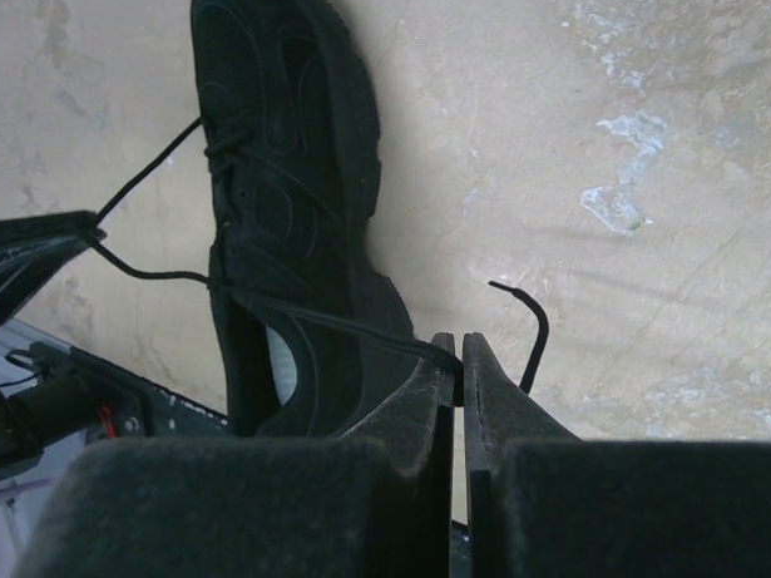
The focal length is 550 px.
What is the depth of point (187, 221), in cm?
43.0
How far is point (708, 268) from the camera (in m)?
0.260
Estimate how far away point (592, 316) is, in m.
0.296
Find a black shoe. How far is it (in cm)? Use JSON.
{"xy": [283, 83], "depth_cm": 27.4}
